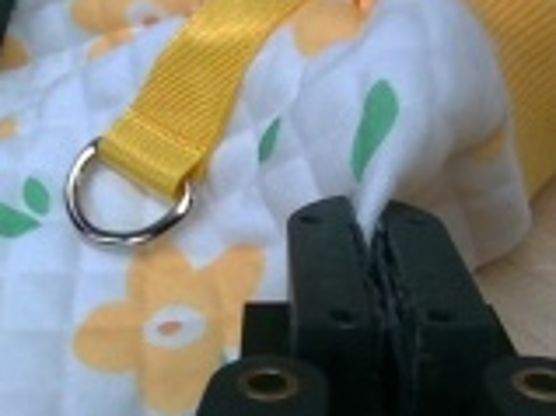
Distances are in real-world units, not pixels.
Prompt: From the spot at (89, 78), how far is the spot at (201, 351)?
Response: ~6.0 centimeters

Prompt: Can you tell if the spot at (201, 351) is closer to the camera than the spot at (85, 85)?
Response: yep

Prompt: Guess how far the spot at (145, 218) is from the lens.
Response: Around 10.6 centimeters.

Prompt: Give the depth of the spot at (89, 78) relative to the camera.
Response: Maybe 13.3 centimeters.

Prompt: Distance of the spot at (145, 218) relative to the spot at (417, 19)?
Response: I get 4.6 centimeters.

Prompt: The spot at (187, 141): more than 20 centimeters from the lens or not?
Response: nope

